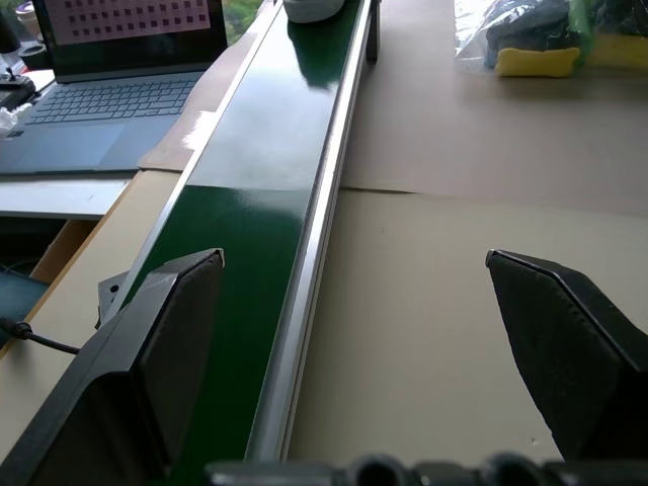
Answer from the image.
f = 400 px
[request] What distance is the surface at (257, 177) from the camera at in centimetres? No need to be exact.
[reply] 23 cm.
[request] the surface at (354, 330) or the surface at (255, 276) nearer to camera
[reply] The surface at (255, 276).
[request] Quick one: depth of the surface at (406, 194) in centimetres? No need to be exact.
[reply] 31 cm.
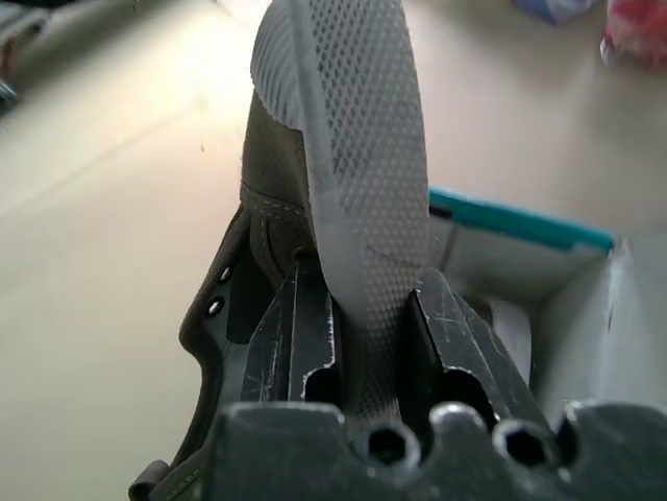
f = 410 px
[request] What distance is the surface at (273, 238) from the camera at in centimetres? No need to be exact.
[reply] 11 cm.
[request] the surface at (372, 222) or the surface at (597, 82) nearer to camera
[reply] The surface at (372, 222).
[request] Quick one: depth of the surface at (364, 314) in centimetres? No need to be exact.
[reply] 7 cm.
